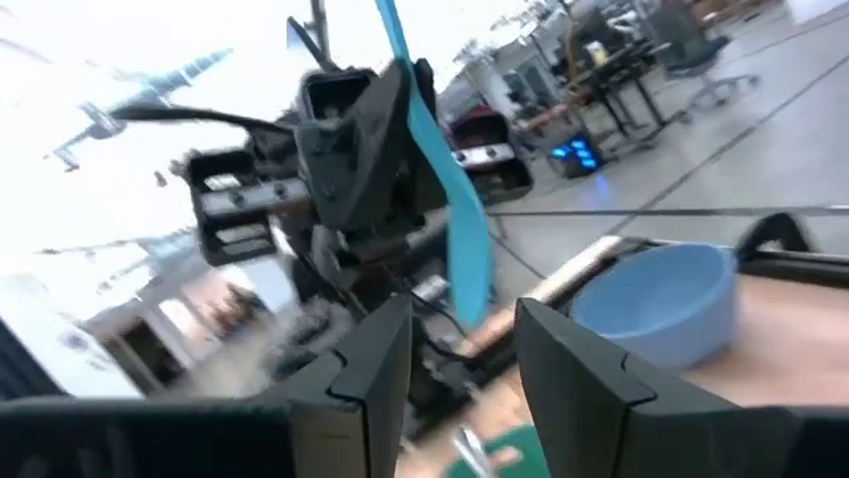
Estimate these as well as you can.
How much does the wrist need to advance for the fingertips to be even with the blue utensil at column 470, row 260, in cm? Something like 5.5 centimetres.
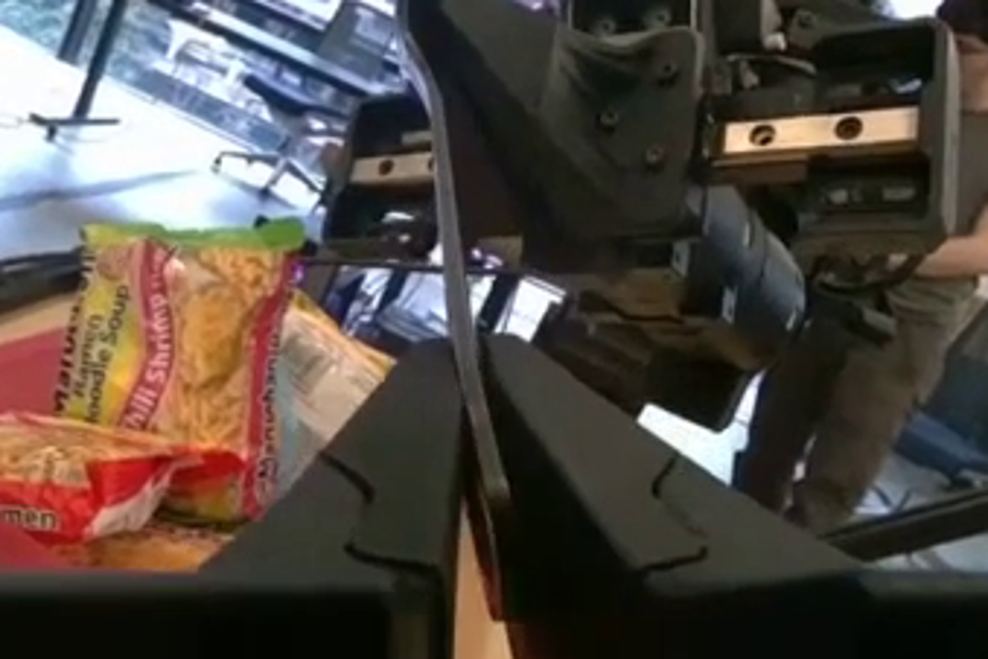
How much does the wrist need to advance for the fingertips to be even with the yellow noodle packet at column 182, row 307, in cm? Something like 29.4 centimetres.
